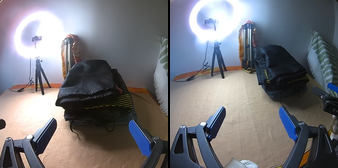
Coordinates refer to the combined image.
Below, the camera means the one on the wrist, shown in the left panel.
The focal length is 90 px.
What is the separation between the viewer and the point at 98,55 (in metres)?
0.507

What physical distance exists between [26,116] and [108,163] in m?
0.376

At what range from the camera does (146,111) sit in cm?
33.8

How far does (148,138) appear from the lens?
0.179ft

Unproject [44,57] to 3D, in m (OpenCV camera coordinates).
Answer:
(-0.256, -0.173, 0.519)

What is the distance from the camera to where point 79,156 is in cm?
19.0

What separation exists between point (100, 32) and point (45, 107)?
0.496 m

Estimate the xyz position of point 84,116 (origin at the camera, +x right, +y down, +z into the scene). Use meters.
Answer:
(0.000, 0.098, 0.260)

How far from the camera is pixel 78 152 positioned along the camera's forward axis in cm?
20.1

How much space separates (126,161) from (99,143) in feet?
0.352

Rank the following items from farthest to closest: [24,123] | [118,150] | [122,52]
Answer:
[122,52] → [24,123] → [118,150]

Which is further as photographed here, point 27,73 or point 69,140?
point 27,73

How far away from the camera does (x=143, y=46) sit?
0.428 m

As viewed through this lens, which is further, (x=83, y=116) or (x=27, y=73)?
(x=27, y=73)

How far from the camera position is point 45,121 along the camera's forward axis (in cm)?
31.2

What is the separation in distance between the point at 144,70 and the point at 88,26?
1.480 feet

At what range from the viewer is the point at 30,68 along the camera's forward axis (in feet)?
1.725
